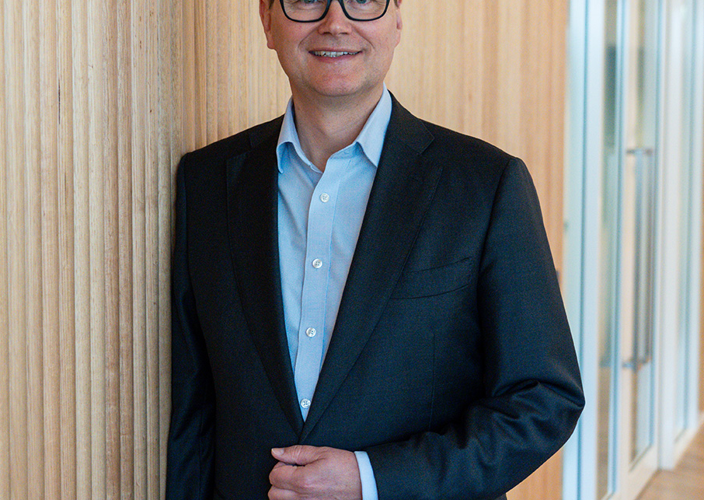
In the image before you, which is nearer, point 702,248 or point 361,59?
point 361,59

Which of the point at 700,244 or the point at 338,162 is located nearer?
the point at 338,162

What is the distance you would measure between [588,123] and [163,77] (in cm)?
216

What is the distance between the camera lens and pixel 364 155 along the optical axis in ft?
4.67

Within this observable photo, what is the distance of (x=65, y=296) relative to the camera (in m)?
1.29

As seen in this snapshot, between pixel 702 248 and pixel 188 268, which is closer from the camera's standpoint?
pixel 188 268

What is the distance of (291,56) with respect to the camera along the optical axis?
1.35 meters

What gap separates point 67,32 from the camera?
1.26m

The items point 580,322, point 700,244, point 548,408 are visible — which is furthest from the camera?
point 700,244

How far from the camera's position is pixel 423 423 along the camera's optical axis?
1.38 meters

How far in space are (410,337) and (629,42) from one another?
2881 mm

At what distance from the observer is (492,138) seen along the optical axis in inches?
96.5

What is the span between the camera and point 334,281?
139 centimetres

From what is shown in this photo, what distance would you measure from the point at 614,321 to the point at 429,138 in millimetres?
2703

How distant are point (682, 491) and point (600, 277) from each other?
141cm

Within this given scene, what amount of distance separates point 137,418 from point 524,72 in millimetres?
1636

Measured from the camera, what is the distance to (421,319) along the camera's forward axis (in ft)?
4.43

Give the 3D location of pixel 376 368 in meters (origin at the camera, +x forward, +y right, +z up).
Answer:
(1.34, 0.04, -0.18)

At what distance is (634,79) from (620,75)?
1.01 feet

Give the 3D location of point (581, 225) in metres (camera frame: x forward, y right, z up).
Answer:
(3.25, 0.83, 0.09)

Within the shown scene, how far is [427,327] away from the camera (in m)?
1.36

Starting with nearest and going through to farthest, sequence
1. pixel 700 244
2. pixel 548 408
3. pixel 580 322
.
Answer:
pixel 548 408
pixel 580 322
pixel 700 244

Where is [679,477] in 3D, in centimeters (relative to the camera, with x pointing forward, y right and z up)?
(454, 164, -114)
